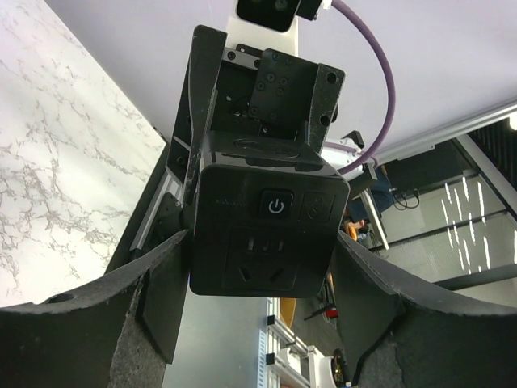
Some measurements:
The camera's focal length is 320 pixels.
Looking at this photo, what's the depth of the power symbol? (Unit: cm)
12.1 cm.
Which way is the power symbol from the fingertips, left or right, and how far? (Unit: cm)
Right 0.6 cm.
